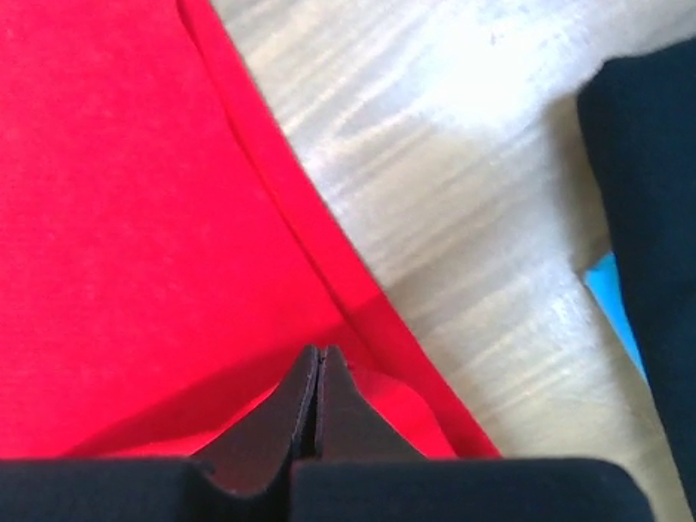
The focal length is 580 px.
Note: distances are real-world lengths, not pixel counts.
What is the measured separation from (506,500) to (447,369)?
0.627ft

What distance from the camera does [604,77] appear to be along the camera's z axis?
0.155 m

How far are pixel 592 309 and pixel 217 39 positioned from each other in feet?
0.537

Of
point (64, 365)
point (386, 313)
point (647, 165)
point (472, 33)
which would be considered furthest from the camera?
point (64, 365)

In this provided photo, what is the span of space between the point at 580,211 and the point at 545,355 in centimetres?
5.4

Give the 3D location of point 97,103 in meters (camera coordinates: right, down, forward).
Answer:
(-0.093, -0.059, 0.216)

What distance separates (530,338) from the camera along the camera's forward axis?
0.213 metres

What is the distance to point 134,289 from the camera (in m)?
0.228

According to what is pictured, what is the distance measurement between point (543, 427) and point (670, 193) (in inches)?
4.08

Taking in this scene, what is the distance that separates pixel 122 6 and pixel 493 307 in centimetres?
17.1

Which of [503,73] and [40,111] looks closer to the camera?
[503,73]

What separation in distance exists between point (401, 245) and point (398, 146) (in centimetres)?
3.5

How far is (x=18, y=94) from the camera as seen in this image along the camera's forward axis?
21.9cm

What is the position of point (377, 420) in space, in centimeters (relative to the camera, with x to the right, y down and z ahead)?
(0.5, 2.6, 9.5)

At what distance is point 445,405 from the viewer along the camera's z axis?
22.0 cm

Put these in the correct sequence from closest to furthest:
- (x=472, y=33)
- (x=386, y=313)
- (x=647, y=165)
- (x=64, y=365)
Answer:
(x=647, y=165) → (x=472, y=33) → (x=386, y=313) → (x=64, y=365)

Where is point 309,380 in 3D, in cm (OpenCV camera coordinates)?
(-0.8, 2.4, 11.8)

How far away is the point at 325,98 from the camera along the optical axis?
0.678ft

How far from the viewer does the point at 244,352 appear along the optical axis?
0.745ft

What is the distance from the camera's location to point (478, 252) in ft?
0.687

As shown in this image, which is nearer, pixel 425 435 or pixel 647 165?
pixel 647 165

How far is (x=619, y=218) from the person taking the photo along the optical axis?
0.167 meters

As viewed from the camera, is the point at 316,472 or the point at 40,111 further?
the point at 40,111
